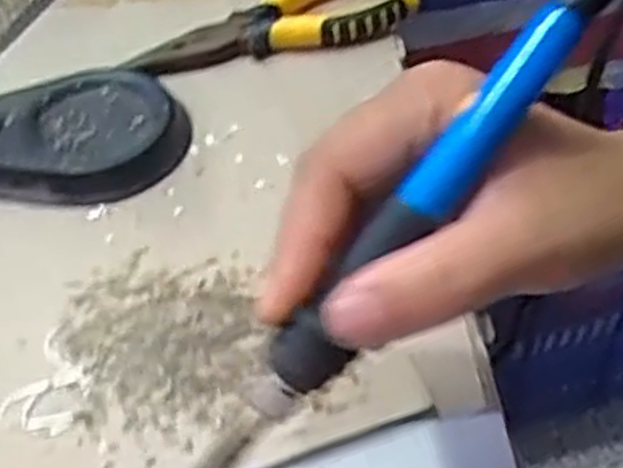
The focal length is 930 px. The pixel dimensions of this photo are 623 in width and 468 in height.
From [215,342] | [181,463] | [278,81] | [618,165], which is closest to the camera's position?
[618,165]

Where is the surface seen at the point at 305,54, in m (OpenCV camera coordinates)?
(-0.003, -0.094, 0.480)

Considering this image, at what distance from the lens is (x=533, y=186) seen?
237 millimetres

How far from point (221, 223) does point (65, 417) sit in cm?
10.4

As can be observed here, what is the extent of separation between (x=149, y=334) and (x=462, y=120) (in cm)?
18.0

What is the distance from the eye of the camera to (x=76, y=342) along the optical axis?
368mm

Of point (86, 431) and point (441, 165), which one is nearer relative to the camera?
point (441, 165)

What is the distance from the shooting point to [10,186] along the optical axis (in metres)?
0.422

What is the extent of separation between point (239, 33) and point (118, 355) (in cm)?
19.1

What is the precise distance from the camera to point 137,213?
40.8cm

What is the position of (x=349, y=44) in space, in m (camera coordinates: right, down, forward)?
(0.020, -0.099, 0.482)

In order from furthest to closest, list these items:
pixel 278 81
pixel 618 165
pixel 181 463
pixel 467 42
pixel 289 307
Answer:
pixel 467 42 > pixel 278 81 > pixel 181 463 > pixel 618 165 > pixel 289 307

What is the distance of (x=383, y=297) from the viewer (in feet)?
0.732

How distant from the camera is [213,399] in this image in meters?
0.346

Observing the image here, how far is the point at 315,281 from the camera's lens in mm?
232

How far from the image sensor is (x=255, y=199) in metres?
0.414

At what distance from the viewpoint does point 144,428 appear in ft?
1.119

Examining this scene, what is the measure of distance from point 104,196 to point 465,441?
0.640 ft

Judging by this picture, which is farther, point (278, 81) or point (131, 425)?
point (278, 81)

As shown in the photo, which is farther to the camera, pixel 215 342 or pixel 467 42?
pixel 467 42

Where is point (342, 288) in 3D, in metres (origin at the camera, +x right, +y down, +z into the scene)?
(0.008, 0.013, 0.226)

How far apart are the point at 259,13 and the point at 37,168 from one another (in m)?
0.139

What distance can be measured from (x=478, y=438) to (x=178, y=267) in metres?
0.142
